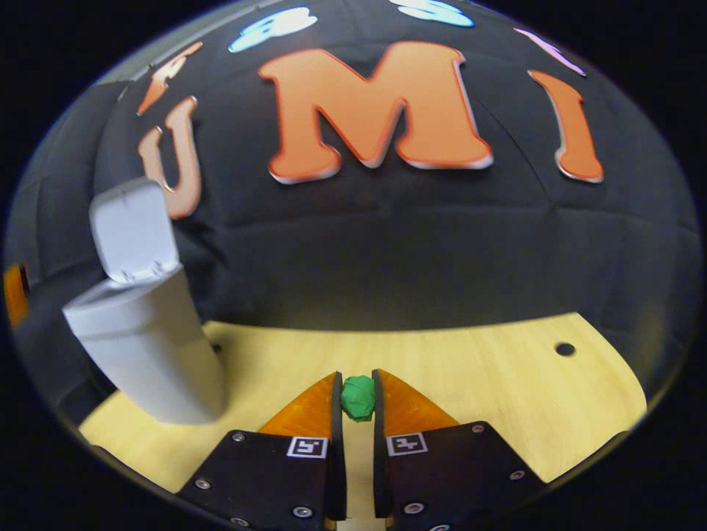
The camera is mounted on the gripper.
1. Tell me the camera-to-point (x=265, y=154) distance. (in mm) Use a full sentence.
Along the camera's viewing axis, point (x=265, y=154) is 380 millimeters out.
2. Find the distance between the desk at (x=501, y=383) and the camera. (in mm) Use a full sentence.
The desk at (x=501, y=383) sits 307 millimeters from the camera.
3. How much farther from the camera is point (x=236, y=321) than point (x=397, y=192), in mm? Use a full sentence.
The camera's distance to point (x=236, y=321) is greater than its distance to point (x=397, y=192) by 195 millimeters.
